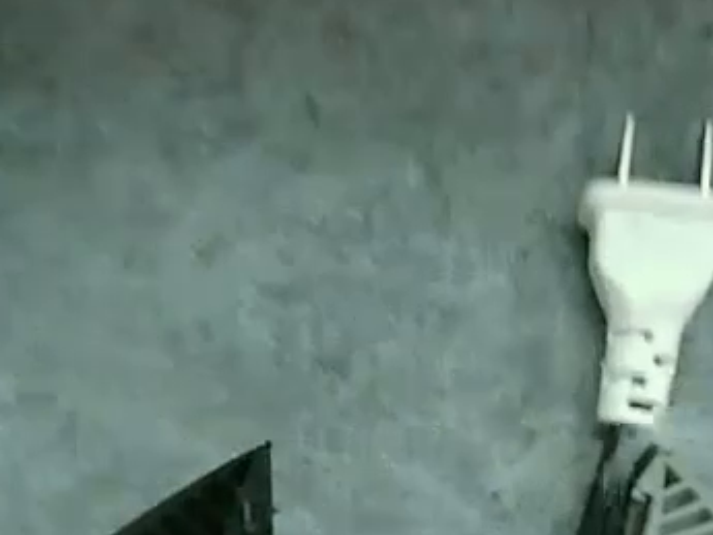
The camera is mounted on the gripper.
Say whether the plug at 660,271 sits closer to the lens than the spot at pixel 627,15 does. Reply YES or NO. YES
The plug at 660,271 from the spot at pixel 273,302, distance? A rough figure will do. The plug at 660,271 and the spot at pixel 273,302 sit about 64 mm from each other.
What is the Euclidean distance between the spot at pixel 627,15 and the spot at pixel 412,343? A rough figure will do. Straight-line distance, the spot at pixel 627,15 to the spot at pixel 412,343: 72 mm.
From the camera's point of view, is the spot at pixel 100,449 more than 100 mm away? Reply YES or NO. YES
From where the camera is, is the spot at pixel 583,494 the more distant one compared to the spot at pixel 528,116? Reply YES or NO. NO
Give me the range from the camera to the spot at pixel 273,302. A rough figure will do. The distance between the lens and the spot at pixel 273,302 is 164 mm.
